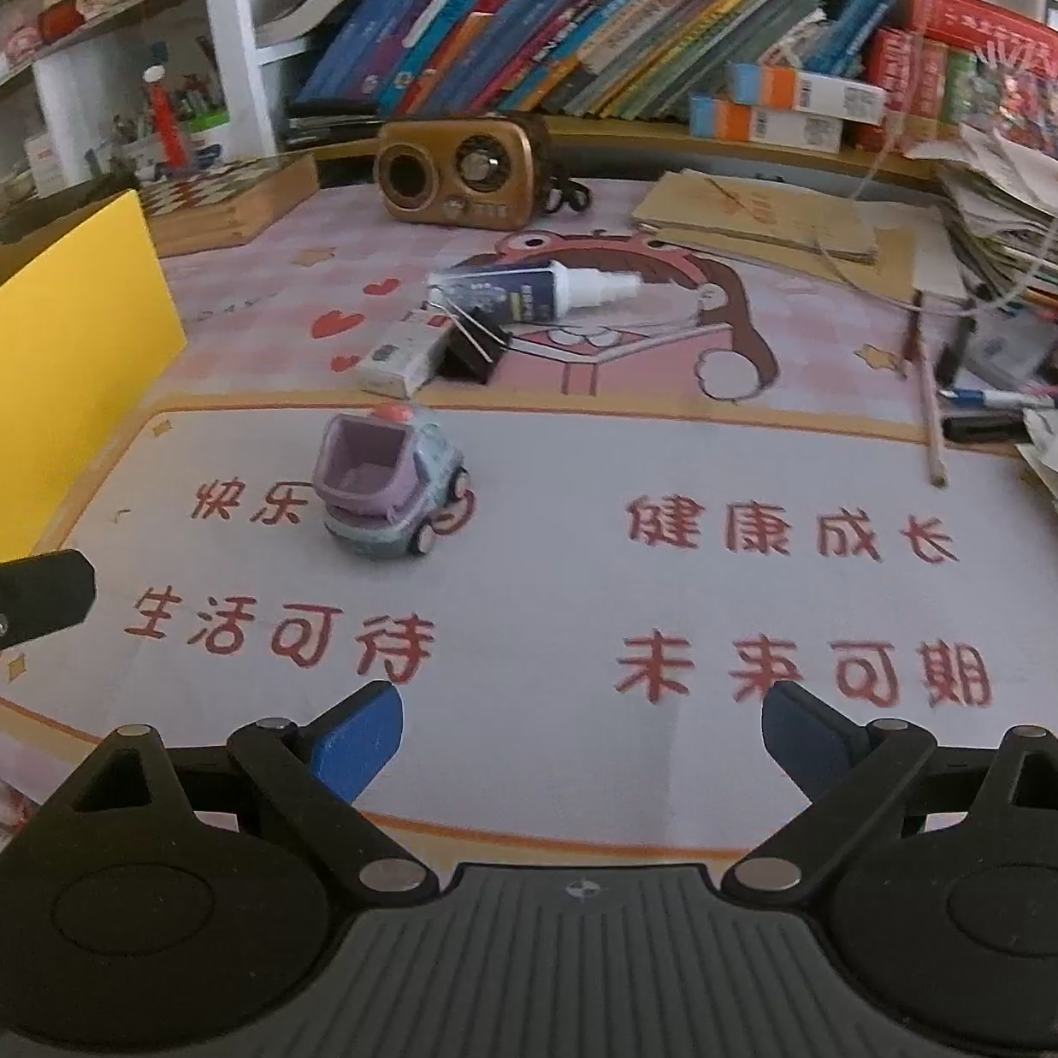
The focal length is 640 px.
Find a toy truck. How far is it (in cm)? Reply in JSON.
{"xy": [389, 500], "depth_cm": 21.1}
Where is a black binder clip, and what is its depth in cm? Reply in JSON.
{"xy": [475, 350], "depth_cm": 30.4}
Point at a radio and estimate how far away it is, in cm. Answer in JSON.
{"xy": [457, 169], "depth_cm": 40.1}
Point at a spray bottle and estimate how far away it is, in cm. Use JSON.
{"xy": [535, 294], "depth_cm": 32.0}
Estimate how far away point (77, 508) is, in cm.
25.6
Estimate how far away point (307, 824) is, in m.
0.063
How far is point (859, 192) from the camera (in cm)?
48.0
